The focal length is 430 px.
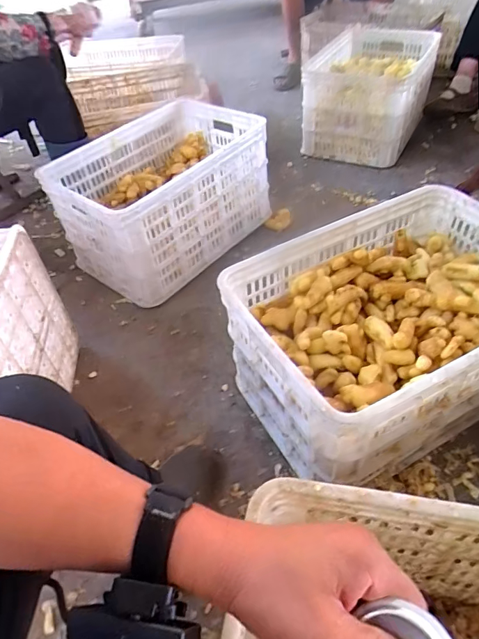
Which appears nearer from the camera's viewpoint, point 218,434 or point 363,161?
point 218,434

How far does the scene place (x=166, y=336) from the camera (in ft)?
3.46

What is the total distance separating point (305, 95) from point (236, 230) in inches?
24.33

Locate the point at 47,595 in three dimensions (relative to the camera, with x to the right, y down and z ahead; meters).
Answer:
(-0.303, 0.436, 0.687)

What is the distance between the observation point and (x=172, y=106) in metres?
1.29

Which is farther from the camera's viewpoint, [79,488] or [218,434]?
[218,434]

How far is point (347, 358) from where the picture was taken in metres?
0.73

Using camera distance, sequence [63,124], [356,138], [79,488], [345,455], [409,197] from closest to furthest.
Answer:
[79,488], [345,455], [409,197], [63,124], [356,138]

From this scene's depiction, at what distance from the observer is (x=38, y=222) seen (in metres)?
1.42

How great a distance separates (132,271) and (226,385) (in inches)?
13.88

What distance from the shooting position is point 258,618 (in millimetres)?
227

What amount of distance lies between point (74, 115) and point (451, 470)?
4.171 feet

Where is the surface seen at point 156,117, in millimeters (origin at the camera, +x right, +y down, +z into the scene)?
(-242, -588, 1265)

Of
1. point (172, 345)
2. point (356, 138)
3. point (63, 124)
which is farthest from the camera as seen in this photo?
point (356, 138)

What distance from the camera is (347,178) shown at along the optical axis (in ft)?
5.05

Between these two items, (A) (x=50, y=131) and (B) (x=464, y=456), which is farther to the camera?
(A) (x=50, y=131)

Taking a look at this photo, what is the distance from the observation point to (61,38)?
3.863 ft

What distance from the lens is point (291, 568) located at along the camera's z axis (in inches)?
9.27

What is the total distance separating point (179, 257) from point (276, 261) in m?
0.41

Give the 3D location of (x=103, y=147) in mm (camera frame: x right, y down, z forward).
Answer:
(-373, -470, 1192)

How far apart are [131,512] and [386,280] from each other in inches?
27.48

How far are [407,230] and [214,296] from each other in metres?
0.48

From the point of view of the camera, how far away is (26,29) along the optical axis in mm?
1057
